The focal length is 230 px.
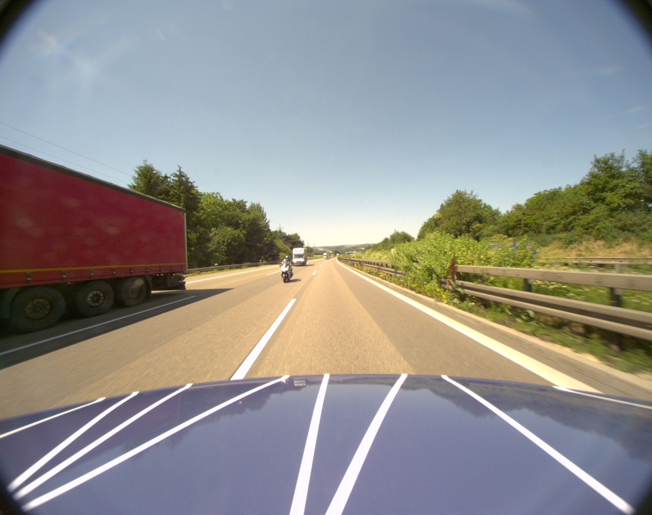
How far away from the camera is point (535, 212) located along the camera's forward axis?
1338 inches

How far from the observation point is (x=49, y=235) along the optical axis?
5470 mm

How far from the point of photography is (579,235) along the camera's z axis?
25850 mm

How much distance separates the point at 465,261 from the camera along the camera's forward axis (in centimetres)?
670

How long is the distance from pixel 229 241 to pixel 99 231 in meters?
34.5

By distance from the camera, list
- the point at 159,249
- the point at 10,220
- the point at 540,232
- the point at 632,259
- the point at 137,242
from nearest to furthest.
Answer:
the point at 632,259 → the point at 10,220 → the point at 137,242 → the point at 159,249 → the point at 540,232

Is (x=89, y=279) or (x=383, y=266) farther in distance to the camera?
(x=383, y=266)

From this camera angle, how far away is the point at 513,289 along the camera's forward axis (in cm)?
569

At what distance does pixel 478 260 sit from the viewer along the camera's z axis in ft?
22.9

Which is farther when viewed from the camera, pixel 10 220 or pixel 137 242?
pixel 137 242

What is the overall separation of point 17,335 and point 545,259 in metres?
13.3

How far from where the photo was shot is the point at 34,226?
5.18 metres

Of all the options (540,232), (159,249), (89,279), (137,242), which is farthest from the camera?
(540,232)

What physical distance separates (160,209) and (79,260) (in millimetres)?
3738

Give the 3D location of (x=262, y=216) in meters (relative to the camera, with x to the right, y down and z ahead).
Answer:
(-20.39, -13.65, 72.36)

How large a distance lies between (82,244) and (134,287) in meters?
2.20

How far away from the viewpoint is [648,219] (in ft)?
69.7

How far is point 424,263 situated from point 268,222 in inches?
2780

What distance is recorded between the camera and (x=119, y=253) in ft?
24.0

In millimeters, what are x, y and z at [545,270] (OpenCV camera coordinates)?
(5927, 293, 6213)

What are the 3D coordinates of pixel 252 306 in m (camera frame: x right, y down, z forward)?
(-2.59, 1.62, 7.98)

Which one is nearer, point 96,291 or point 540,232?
point 96,291

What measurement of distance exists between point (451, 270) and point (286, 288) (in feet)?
27.7
